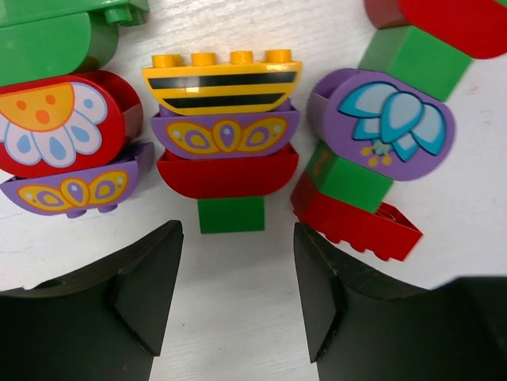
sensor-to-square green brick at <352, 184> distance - 152 mm.
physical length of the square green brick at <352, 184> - 43 mm.
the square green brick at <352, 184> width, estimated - 20 mm.
